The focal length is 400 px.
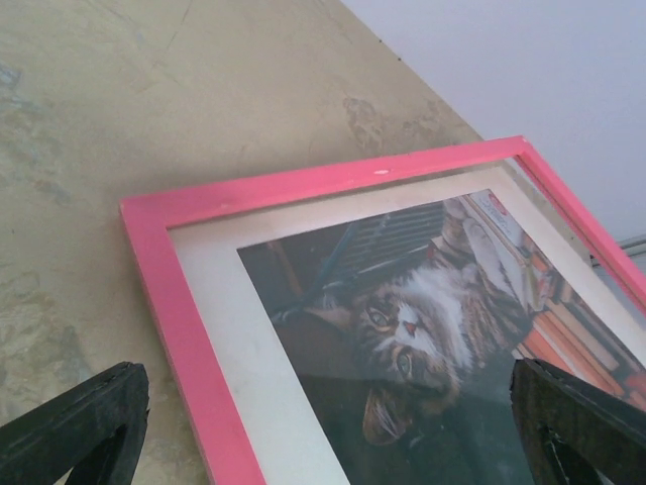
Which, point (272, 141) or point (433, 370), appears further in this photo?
point (272, 141)

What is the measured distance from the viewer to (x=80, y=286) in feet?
0.707

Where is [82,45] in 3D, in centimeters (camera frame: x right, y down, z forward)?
(-16.5, -13.5, 26.6)

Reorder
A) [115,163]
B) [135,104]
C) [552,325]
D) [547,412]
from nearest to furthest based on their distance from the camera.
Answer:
[547,412] < [115,163] < [135,104] < [552,325]

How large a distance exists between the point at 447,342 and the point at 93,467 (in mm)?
248

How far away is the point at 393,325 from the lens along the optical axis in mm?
277

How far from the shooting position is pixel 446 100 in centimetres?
61.8

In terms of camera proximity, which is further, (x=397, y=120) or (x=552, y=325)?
(x=397, y=120)

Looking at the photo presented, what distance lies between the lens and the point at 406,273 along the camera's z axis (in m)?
0.304

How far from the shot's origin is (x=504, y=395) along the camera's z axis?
0.912 ft

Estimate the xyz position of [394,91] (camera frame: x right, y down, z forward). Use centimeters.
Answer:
(9.3, -20.2, 52.1)

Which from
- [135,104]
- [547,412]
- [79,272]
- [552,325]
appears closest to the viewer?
[547,412]

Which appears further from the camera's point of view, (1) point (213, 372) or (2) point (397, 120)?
(2) point (397, 120)

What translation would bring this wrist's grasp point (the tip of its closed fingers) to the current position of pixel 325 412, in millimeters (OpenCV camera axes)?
(-1, 65, 135)

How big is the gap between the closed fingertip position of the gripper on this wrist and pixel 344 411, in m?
0.154

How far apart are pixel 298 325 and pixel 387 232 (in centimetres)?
11.2

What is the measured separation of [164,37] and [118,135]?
10.7cm

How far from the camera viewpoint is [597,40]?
19.92 inches

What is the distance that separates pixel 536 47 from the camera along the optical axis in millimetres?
526

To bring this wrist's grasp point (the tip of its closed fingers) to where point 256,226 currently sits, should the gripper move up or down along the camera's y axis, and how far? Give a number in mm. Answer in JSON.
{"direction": "up", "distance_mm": 46}

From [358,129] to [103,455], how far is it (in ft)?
1.326

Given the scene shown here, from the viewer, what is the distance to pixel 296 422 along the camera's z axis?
22.1 cm

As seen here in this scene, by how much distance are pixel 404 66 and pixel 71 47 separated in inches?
17.28

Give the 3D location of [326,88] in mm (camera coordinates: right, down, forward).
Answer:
(2, -168, 427)

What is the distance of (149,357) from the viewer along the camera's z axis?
225 mm

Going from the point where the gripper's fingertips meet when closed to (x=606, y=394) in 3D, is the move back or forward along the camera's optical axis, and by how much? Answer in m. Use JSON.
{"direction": "back", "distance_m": 0.025}

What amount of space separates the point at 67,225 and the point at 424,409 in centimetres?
24.3
